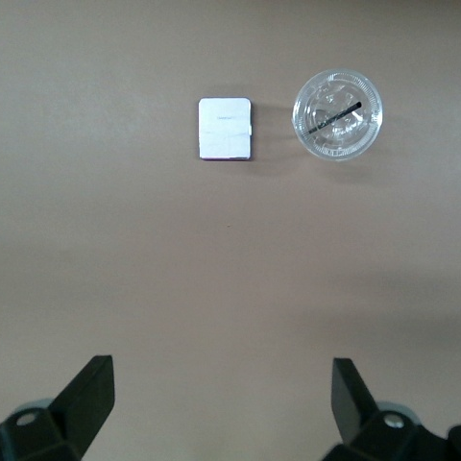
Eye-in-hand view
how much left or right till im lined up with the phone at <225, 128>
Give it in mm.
Left by 23 mm
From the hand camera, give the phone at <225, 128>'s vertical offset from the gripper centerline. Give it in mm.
Up by 165 mm
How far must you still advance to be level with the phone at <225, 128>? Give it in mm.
About 397 mm
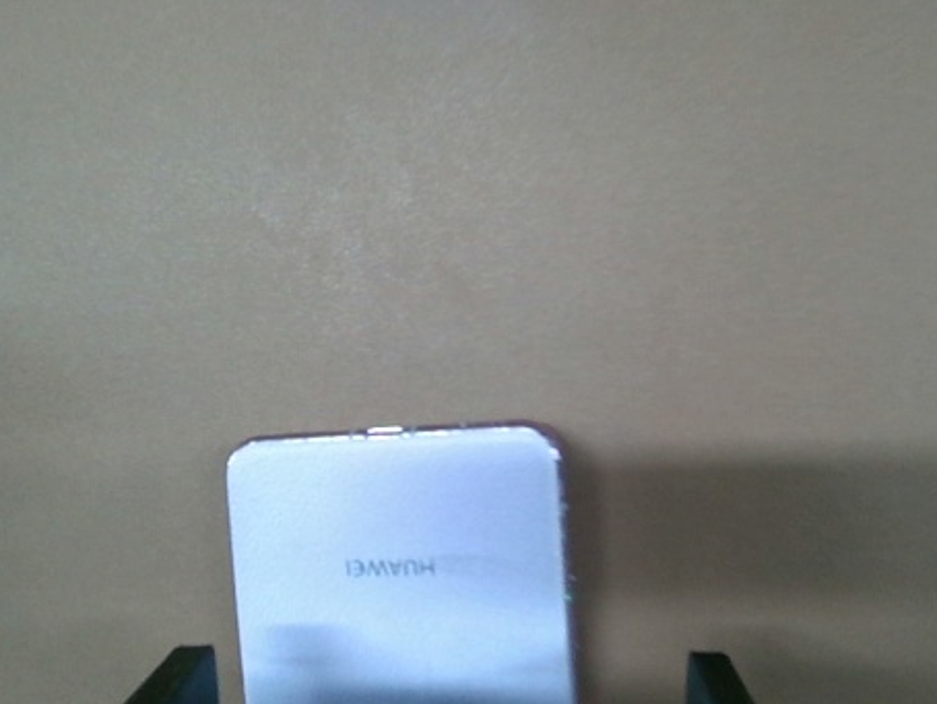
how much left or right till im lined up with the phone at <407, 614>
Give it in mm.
Left by 12 mm
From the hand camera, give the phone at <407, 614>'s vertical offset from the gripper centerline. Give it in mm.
Up by 6 mm
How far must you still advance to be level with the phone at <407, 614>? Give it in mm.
About 14 mm
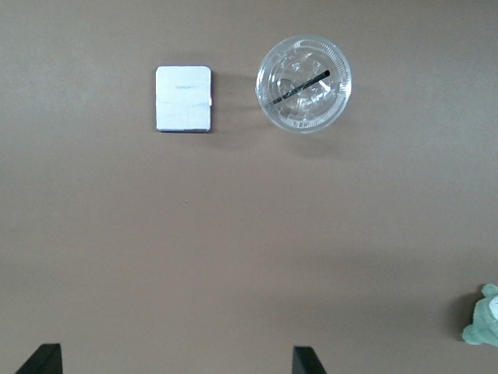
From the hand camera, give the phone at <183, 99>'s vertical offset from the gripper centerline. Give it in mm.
Up by 171 mm
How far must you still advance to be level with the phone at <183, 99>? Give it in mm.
About 395 mm
